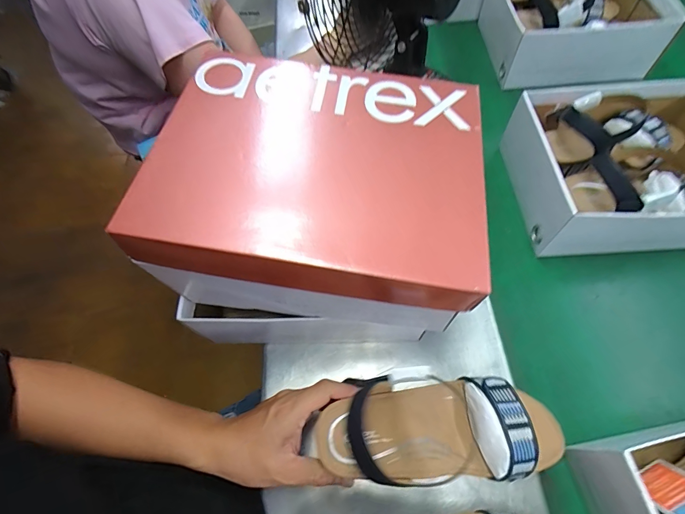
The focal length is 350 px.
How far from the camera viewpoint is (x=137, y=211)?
26.1 cm

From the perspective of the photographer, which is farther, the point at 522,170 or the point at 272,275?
the point at 522,170

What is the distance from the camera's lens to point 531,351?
45.5cm

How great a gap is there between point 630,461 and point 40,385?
0.502 meters

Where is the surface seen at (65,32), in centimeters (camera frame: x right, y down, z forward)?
(-40.5, -32.8, 51.3)

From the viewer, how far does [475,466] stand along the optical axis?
33.3cm

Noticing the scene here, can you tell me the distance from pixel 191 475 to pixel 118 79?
60.7cm

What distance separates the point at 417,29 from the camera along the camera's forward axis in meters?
0.425

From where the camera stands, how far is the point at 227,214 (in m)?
0.300

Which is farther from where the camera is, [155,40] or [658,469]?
[155,40]

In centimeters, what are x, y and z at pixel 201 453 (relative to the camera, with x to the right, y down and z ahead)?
(-12.0, 16.8, 30.1)

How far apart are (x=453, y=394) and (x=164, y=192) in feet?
1.100

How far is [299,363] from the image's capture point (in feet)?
1.439

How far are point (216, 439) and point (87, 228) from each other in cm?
144.4

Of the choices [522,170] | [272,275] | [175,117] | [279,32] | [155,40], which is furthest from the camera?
[279,32]

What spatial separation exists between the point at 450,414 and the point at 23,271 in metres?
1.815

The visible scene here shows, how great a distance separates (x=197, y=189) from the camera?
28.8cm

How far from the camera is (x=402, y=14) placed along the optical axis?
1.333ft

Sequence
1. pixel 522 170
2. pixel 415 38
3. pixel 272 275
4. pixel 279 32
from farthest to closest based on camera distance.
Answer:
pixel 279 32
pixel 522 170
pixel 415 38
pixel 272 275

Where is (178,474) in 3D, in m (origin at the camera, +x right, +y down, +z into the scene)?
(-0.141, 0.186, 0.301)

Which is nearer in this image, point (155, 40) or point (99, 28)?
point (99, 28)

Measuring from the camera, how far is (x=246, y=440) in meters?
0.302

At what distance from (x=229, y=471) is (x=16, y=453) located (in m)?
0.148
